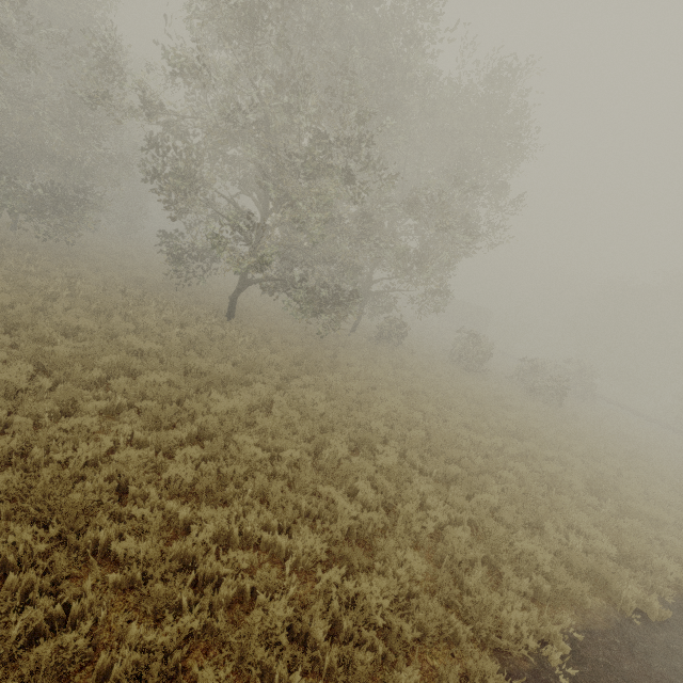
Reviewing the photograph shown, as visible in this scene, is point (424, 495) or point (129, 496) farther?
point (424, 495)

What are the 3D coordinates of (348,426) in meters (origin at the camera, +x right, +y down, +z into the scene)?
(0.21, 2.57, 10.34)

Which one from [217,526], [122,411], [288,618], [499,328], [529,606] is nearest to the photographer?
[288,618]

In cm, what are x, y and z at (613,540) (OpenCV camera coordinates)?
(657, 482, 827)

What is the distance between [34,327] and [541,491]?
50.7 ft

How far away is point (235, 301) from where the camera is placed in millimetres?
17562

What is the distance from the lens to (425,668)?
4.56m

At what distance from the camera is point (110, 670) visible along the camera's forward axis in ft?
11.2

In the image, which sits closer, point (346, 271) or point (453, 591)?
point (453, 591)

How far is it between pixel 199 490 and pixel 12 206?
1971 cm

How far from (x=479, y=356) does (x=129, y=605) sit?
24.0 m

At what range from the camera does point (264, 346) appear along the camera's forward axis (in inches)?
604

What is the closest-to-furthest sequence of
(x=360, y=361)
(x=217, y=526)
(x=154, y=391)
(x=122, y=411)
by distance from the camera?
(x=217, y=526) < (x=122, y=411) < (x=154, y=391) < (x=360, y=361)

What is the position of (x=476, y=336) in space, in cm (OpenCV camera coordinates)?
(1016, -36, 2570)

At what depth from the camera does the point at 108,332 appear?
35.4ft

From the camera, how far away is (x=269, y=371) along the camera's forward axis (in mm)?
12305

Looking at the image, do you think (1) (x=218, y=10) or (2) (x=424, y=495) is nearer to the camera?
(2) (x=424, y=495)

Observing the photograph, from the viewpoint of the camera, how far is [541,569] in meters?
6.55

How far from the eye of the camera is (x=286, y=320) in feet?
70.1

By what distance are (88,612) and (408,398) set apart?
11654mm
